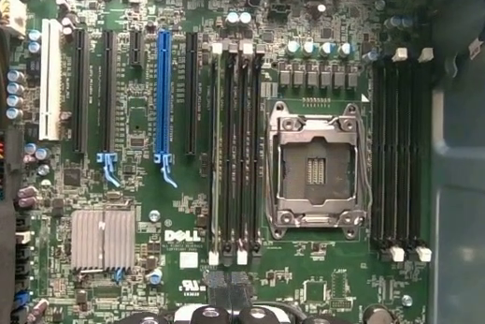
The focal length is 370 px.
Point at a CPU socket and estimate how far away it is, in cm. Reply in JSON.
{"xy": [312, 156], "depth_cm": 28.0}
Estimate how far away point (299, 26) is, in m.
0.284
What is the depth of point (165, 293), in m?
0.277
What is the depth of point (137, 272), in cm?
27.6
